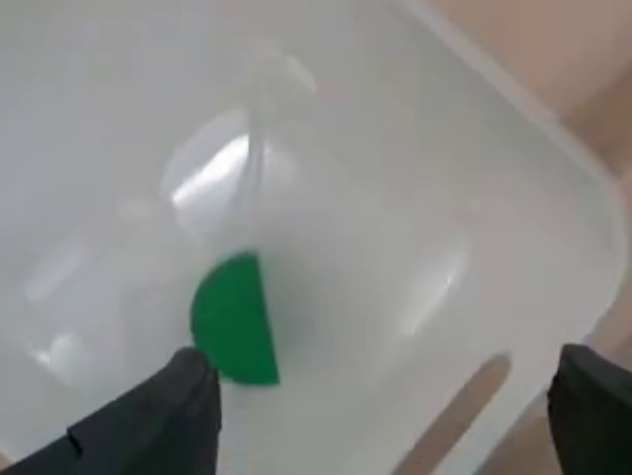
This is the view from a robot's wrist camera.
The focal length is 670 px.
**How long would the green half-round block be if I held it up to a ruler? I need it in millimeters. A rough figure will do. Number only.**
39

**Across, is the green half-round block bigger than 10 mm?**
yes

**Camera distance of the green half-round block? I need it in millimeters. A rough figure will do. Number only.**
218

